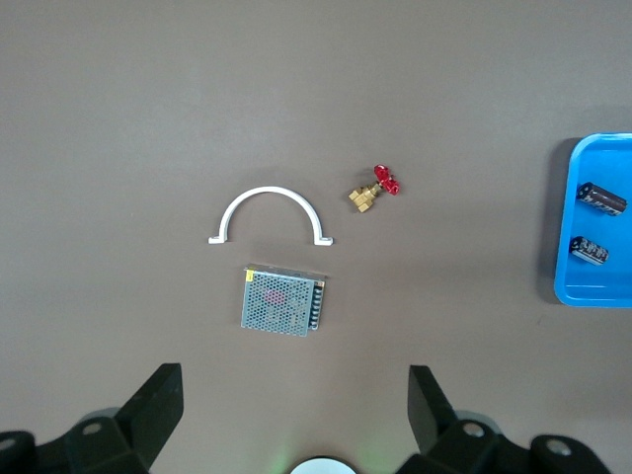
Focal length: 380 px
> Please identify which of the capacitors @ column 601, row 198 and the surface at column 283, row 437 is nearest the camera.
the capacitors @ column 601, row 198
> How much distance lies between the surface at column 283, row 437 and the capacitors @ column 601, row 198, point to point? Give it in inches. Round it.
26in
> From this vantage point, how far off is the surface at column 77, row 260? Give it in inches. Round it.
26in
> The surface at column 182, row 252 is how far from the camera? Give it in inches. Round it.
25in
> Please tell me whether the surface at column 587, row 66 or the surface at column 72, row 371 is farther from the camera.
the surface at column 72, row 371
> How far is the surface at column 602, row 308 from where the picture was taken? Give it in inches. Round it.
25in
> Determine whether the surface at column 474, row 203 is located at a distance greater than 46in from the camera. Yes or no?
no
